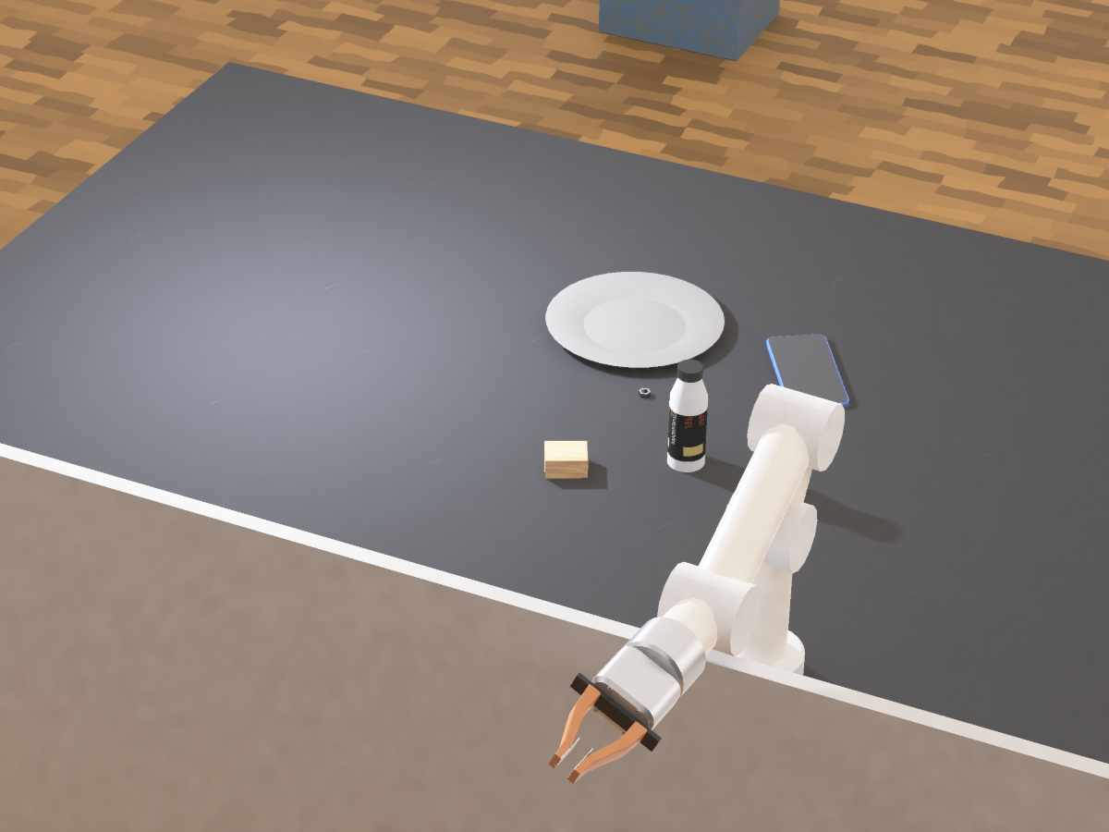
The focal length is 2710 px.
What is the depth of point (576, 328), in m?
3.45
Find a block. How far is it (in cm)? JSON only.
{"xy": [566, 459], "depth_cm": 318.3}
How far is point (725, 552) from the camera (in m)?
2.65
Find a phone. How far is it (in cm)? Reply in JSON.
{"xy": [807, 366], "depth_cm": 338.6}
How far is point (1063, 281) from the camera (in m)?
3.58
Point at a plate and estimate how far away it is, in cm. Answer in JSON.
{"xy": [635, 319], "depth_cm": 348.0}
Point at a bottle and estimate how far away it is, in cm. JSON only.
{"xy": [688, 419], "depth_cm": 316.7}
